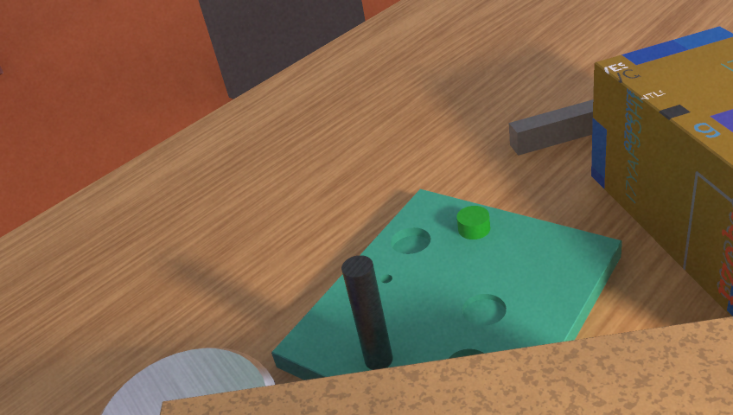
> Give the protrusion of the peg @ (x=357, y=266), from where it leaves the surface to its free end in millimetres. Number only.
62
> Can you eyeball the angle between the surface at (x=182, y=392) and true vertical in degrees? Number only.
90
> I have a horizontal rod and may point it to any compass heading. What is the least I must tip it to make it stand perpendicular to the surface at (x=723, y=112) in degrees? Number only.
90
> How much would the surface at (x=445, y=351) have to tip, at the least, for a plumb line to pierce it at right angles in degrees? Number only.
0
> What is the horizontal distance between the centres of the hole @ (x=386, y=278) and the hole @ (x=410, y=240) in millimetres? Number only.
33
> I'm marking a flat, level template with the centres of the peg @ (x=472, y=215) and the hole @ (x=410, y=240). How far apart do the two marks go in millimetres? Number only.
37
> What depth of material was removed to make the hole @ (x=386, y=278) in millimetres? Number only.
4
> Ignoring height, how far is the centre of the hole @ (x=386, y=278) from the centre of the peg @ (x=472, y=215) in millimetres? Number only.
61
